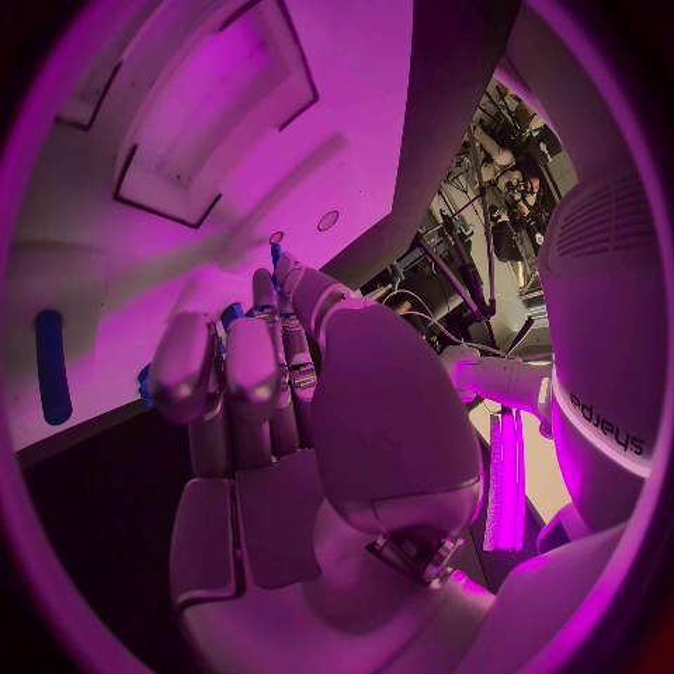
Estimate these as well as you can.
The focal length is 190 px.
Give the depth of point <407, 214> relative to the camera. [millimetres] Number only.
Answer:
296
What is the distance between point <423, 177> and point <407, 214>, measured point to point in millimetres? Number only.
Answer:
95
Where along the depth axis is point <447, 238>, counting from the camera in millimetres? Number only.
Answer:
702
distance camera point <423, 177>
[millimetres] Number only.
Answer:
202
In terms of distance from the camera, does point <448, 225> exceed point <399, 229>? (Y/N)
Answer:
Y
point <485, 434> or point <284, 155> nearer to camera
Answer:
point <284, 155>
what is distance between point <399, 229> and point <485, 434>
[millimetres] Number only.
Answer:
2493
